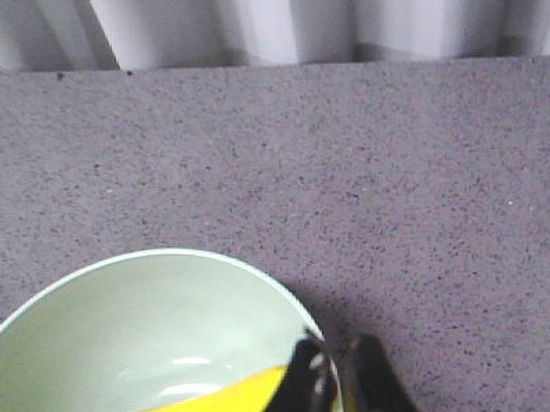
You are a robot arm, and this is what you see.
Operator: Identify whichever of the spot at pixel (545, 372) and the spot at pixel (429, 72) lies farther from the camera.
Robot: spot at pixel (429, 72)
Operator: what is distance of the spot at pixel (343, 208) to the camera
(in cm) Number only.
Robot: 50.3
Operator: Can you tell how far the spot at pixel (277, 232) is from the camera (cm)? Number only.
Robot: 49.7
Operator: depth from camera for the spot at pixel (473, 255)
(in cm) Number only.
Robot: 46.4
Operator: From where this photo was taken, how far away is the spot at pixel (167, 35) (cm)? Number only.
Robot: 60.3
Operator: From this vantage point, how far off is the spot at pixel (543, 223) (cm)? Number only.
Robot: 47.1
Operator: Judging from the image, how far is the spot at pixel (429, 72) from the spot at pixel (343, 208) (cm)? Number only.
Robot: 16.2
